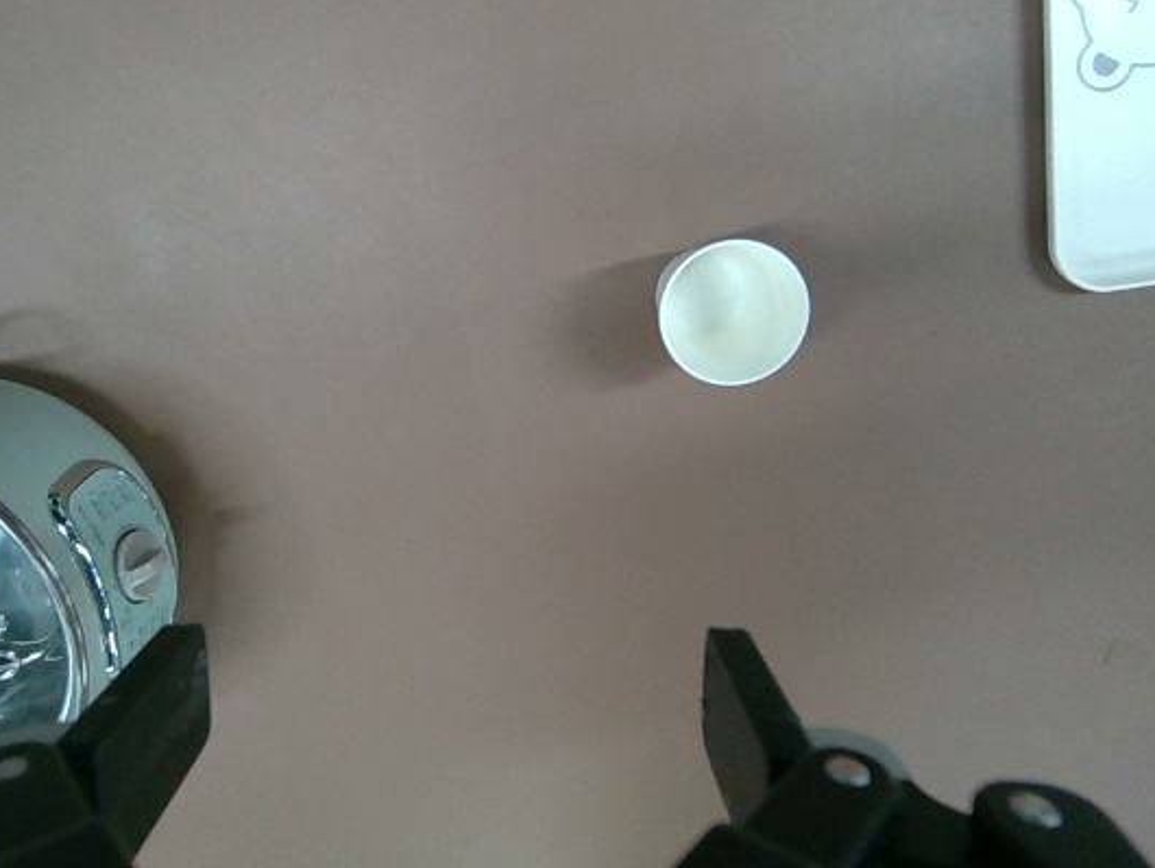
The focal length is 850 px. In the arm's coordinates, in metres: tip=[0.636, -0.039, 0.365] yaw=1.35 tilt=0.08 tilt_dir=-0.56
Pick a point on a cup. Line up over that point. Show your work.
Cup: pixel (731, 299)
Where the gripper would land: (507, 356)
Offset right in the picture ~ 0.138 m
Offset up in the picture ~ 0.034 m
Picture right, in the arm's axes = (cos(yaw), sin(yaw)) = (cos(1.35), sin(1.35)) = (0.219, 0.976)
Picture up, in the arm's axes = (-sin(yaw), cos(yaw)) = (-0.976, 0.219)
Move = offset right * picture right + offset up * picture up = 0.138 * (0.219, 0.976) + 0.034 * (-0.976, 0.219) = (-0.003, 0.142) m
New position = tip + move = (0.636, -0.039) + (-0.003, 0.142) = (0.633, 0.103) m
Length of the move = sqrt((-0.003)**2 + 0.142**2) = 0.142 m
Lined up to begin with (within 0.02 m)? 0.142 >= 0.02, so no
